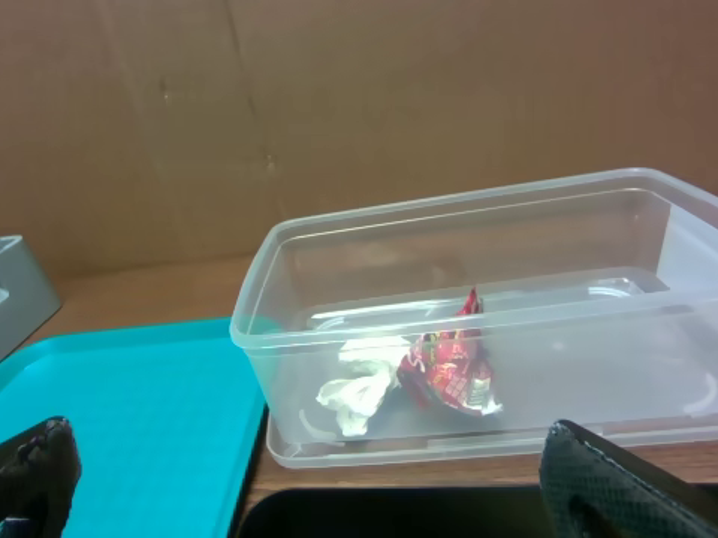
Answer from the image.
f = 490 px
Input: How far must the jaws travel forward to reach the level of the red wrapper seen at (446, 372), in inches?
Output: It's 6.3 in.
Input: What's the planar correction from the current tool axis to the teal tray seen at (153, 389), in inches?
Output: It's 5.4 in to the left and 8.1 in down.
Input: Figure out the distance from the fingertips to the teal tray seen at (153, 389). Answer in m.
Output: 0.368 m in a straight line.
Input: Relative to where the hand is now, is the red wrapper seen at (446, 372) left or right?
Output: It's right for the red wrapper seen at (446, 372).
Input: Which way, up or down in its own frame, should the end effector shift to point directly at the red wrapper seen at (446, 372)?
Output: You'd move down.
